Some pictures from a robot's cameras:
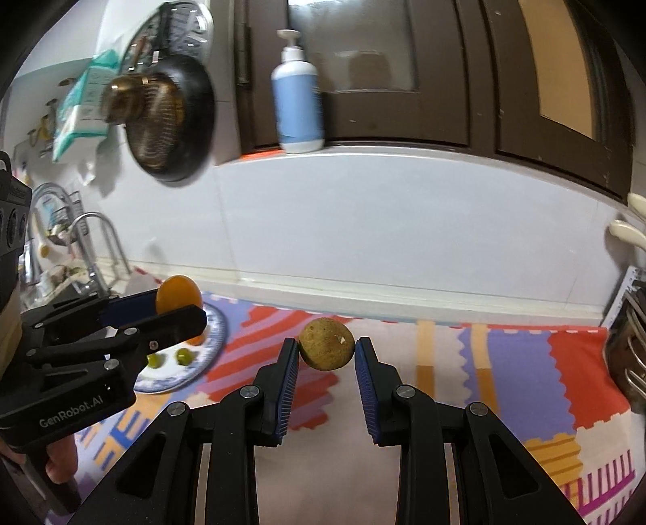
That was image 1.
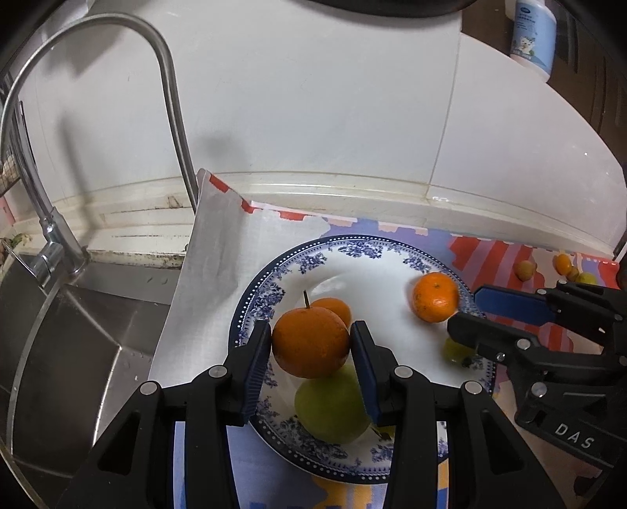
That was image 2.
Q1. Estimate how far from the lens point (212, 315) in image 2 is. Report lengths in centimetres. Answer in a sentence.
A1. The z-distance from the camera to point (212, 315) in image 2 is 17.8 centimeters.

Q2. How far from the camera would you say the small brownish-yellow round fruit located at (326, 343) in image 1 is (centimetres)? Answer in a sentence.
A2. The distance from the camera to the small brownish-yellow round fruit located at (326, 343) in image 1 comes out to 11.6 centimeters.

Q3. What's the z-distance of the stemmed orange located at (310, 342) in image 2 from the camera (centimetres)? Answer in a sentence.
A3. The stemmed orange located at (310, 342) in image 2 appears at a camera distance of 10.3 centimeters.

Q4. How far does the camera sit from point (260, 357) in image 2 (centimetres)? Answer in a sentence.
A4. The image puts point (260, 357) in image 2 at a depth of 9.3 centimeters.

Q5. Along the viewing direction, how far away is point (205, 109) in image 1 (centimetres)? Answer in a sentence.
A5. Point (205, 109) in image 1 appears at a camera distance of 25.9 centimeters.

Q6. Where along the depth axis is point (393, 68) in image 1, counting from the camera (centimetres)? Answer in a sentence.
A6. Point (393, 68) in image 1 is at a depth of 25.5 centimeters.

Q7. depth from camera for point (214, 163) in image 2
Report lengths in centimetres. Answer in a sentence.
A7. The range from the camera to point (214, 163) in image 2 is 23.7 centimeters.

